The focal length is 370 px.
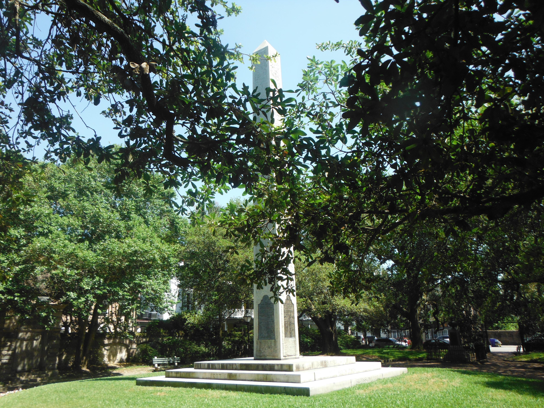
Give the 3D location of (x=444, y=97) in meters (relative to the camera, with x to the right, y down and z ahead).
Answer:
(1.56, -0.96, 3.36)

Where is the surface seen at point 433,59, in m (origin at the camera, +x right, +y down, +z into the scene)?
(1.39, -1.25, 3.21)

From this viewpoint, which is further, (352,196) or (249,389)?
(249,389)

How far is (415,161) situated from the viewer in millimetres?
3420

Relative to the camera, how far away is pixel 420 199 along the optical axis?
4008 millimetres

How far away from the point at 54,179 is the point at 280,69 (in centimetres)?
1553

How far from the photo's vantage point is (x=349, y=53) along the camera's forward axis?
6355mm

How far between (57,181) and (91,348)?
1009cm

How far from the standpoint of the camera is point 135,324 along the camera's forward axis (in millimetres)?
20891

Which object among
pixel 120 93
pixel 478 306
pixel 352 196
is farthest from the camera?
pixel 478 306

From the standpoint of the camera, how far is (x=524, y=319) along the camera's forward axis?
1614 centimetres

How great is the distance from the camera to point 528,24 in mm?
3783

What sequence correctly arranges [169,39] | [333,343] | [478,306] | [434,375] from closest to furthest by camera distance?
1. [169,39]
2. [434,375]
3. [478,306]
4. [333,343]

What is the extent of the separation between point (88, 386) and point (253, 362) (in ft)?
17.7

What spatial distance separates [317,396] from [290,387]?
813 mm

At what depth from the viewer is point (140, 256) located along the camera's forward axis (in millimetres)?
17188

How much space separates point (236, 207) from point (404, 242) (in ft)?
18.4

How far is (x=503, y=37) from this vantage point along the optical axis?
3059 mm

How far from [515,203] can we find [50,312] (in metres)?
17.6

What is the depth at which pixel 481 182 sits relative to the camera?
3.77m

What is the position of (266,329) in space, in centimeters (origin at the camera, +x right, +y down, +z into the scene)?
(-19, 418, 1241)

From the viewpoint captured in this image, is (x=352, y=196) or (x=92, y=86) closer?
(x=352, y=196)

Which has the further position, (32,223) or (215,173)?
(32,223)
